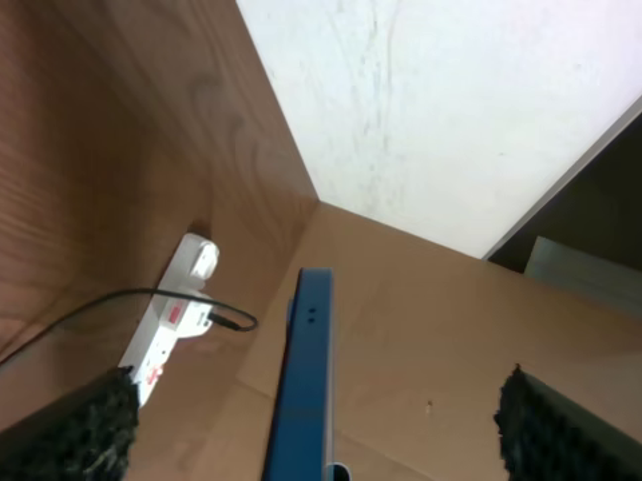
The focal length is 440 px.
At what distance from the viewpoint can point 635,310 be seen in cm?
80.8

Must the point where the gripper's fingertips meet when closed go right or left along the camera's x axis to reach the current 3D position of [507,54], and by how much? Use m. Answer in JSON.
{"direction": "right", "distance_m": 0.145}

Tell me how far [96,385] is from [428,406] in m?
0.809

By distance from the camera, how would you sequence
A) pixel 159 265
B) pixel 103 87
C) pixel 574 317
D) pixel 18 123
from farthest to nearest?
pixel 574 317 → pixel 159 265 → pixel 103 87 → pixel 18 123

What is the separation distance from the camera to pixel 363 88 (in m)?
0.470

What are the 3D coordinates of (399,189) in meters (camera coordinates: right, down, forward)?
(0.125, -0.083, 0.698)

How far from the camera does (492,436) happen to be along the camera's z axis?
2.503ft

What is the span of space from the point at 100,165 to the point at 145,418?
0.386 meters

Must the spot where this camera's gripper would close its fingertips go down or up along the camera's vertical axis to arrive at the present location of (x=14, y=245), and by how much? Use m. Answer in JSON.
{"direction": "up", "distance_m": 0.031}

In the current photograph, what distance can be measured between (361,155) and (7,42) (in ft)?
1.516

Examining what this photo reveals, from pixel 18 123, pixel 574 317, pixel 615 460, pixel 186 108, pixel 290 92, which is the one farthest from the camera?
pixel 574 317

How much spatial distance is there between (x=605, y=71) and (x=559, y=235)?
58.0 centimetres

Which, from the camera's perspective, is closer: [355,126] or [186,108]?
[186,108]

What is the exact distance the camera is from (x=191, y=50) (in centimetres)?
38.5

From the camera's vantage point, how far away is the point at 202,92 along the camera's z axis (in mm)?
426

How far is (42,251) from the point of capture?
318 mm

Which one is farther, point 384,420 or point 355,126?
point 384,420

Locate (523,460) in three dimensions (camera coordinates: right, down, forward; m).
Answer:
(0.041, 0.045, 0.087)

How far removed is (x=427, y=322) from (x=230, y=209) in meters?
0.465

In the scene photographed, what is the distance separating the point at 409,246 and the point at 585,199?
332mm

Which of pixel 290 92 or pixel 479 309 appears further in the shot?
pixel 479 309

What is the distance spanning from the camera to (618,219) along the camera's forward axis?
670 mm

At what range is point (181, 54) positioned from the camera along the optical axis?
1.229ft

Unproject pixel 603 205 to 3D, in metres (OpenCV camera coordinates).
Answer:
(0.427, -0.054, 0.647)

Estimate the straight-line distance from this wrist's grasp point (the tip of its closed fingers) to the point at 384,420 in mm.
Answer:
786

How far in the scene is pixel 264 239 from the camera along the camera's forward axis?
2.452 feet

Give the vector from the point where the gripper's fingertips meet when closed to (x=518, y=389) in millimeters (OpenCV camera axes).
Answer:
(41, -3, -5)
